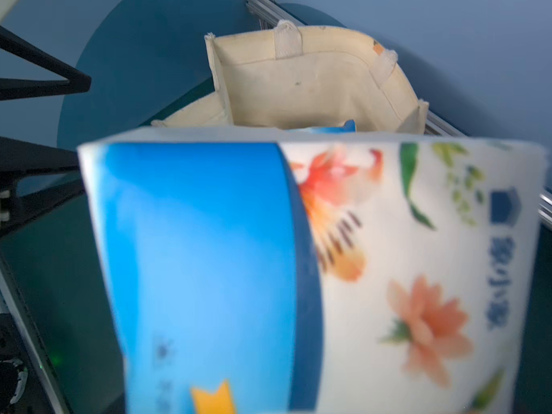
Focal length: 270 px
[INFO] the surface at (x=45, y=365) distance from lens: 47 cm
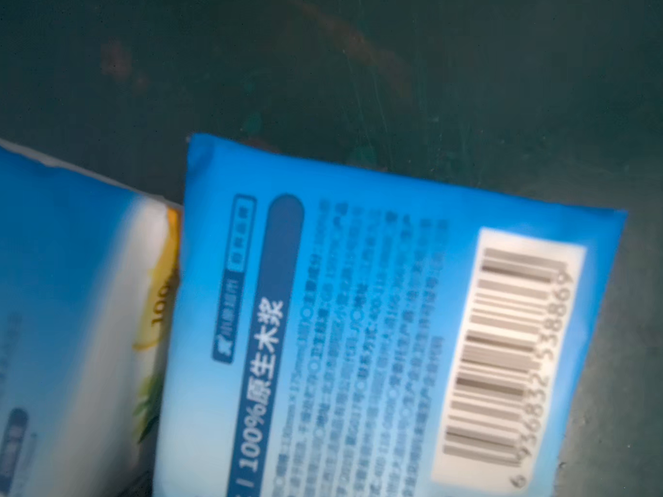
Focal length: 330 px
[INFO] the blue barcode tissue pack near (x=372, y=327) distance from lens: 6 cm
